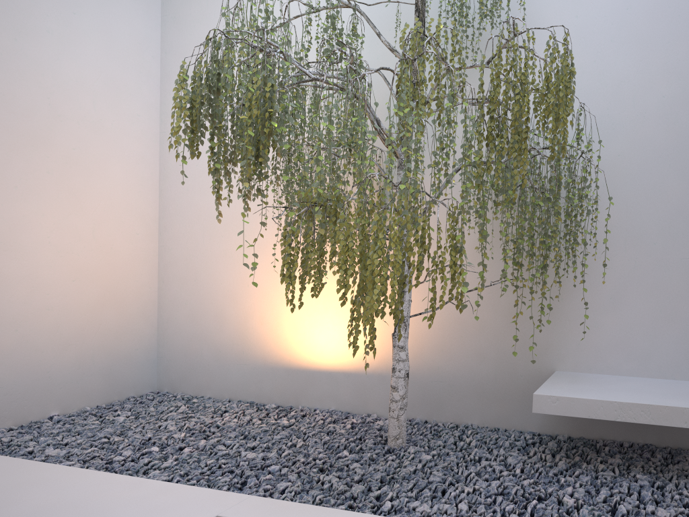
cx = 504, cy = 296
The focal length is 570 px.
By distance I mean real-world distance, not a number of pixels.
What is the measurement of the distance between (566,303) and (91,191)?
3359 millimetres

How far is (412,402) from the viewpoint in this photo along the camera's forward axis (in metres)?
3.92

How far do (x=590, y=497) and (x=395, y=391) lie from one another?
127 cm

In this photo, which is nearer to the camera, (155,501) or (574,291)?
(155,501)

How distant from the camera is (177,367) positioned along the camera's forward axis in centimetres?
444

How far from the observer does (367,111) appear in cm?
302

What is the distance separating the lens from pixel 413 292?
12.7 feet

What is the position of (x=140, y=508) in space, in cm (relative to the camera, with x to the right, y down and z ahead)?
(-150, 89, 237)

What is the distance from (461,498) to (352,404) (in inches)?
66.3

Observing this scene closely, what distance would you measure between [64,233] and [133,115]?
102 cm

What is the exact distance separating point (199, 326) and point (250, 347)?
0.49 metres

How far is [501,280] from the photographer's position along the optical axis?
3711 mm

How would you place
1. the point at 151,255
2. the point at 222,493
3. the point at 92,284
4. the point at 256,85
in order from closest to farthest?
1. the point at 256,85
2. the point at 222,493
3. the point at 92,284
4. the point at 151,255

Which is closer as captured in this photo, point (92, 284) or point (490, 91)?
point (490, 91)

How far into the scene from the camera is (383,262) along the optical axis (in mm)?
2126

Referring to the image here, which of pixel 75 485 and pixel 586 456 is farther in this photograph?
pixel 586 456

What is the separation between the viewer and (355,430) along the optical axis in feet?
11.8

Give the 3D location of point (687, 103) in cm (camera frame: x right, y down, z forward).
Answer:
(107, -115, 336)

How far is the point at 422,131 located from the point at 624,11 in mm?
1794

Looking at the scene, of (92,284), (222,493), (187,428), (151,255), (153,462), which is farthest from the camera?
(151,255)

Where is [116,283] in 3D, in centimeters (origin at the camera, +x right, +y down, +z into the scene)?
(-282, -10, 412)

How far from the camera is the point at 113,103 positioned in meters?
4.01

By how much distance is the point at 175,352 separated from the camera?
444cm
